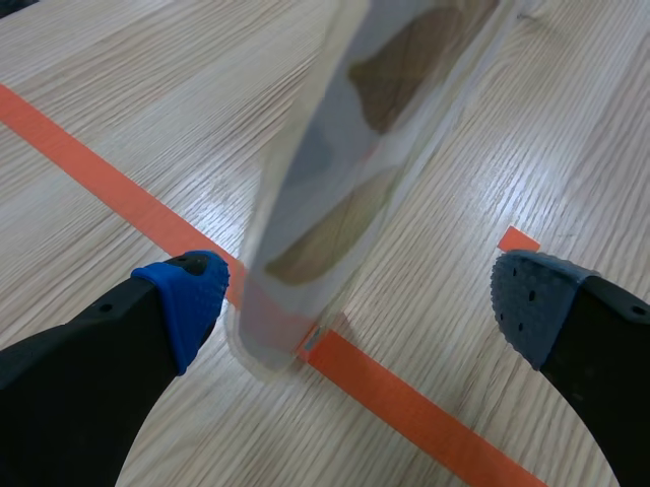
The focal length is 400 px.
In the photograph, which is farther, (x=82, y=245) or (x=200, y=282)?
(x=82, y=245)

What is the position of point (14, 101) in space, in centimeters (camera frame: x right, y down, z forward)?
(-20.9, -10.0, 26.3)

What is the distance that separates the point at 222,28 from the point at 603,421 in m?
0.346

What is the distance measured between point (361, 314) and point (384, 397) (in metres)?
0.042

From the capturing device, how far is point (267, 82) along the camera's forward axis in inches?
11.29

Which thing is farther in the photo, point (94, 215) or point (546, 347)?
point (94, 215)

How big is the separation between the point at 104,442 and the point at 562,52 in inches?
15.76

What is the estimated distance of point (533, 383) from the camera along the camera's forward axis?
0.192m

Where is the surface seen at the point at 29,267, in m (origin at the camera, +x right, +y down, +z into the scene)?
(-0.156, 0.008, 0.206)

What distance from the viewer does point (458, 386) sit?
190 millimetres

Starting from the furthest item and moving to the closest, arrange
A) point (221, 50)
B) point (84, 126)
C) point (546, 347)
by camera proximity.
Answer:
point (221, 50)
point (84, 126)
point (546, 347)

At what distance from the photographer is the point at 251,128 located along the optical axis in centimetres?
26.4

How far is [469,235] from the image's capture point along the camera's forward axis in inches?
9.16

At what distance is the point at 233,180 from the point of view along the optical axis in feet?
0.794

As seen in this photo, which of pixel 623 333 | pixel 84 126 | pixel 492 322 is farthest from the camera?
pixel 84 126

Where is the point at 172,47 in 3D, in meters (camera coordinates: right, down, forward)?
(-0.118, -0.155, 0.300)

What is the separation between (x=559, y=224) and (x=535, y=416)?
0.117m

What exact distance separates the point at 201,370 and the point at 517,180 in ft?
0.720

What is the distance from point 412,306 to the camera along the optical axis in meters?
0.209

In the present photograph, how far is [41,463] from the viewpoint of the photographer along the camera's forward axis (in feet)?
0.204

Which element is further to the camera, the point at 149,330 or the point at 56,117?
the point at 56,117

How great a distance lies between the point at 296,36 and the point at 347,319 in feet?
0.781

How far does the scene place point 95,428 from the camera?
7.5 centimetres
